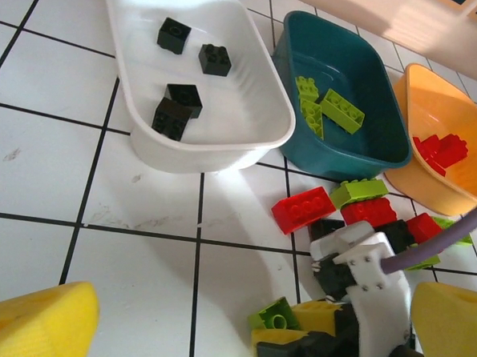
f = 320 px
Sorting the oblong lime green brick at [337, 108] and the black studded plastic brick at [173, 33] by pixel row counted from the top, largest first, which ends up first in the list: the oblong lime green brick at [337, 108] or the black studded plastic brick at [173, 33]?
The oblong lime green brick
After a quarter turn clockwise of the image, which of the oblong lime green brick at [337, 108] or the black studded plastic brick at [173, 33] lies closer to the left edge?
The oblong lime green brick
If a rail moved the gripper sideways until it reached the black studded plastic brick at [173, 33], would it carry the gripper right or left in the camera image?
Left
If columns are counted from the image's left edge, is the black studded plastic brick at [173, 33]'s column number minus the oblong lime green brick at [337, 108]'s negative or positive?
Negative
